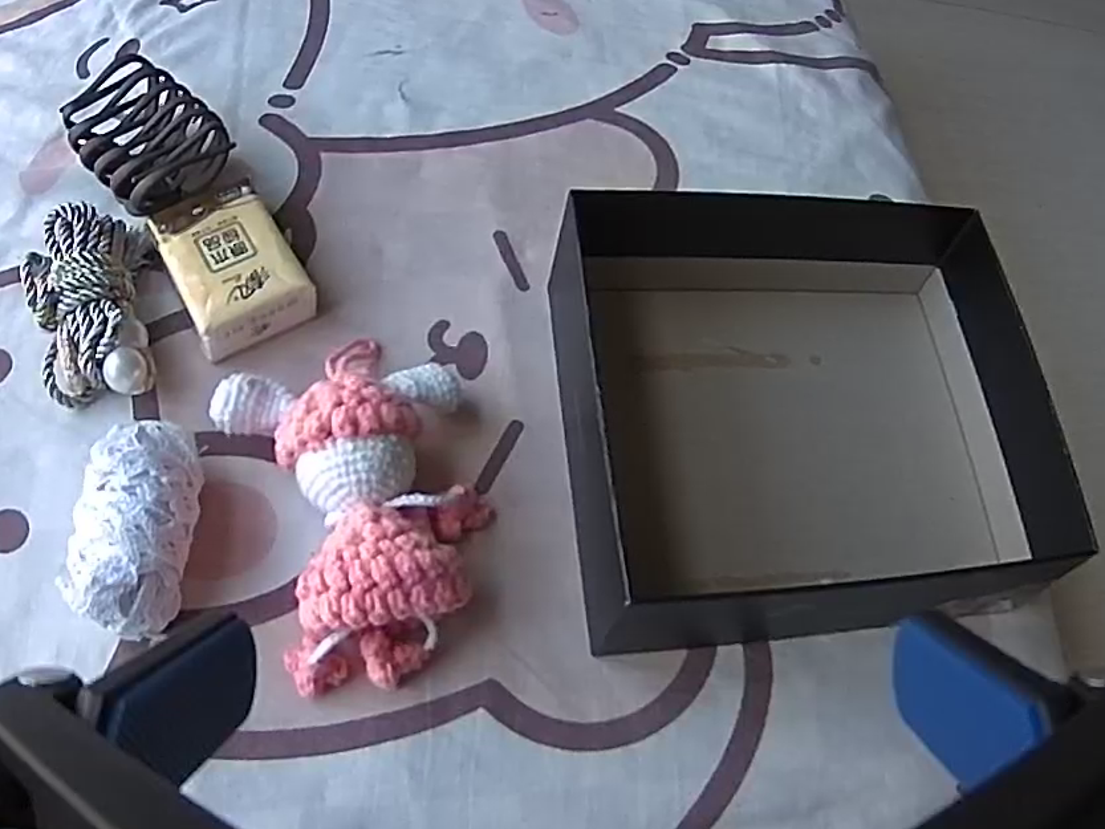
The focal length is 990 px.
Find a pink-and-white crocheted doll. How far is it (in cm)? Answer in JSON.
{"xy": [374, 590], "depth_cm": 33.3}
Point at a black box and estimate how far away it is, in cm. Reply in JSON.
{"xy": [809, 417], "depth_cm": 44.8}
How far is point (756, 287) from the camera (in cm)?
47.7
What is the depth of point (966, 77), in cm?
89.9
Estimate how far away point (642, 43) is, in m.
0.572
